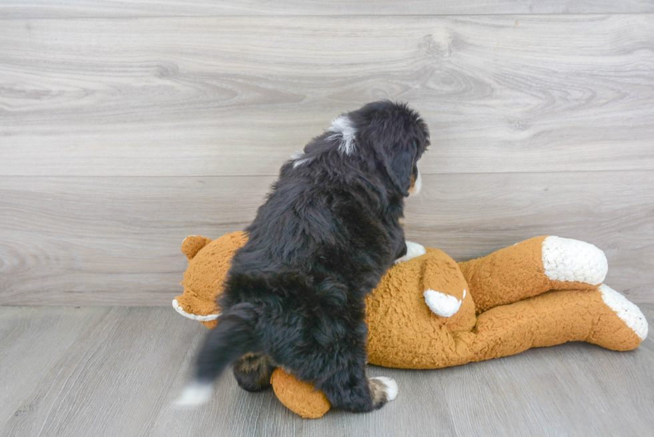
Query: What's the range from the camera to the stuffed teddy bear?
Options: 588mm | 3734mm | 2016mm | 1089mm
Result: 588mm
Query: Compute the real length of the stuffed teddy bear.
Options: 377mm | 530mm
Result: 530mm
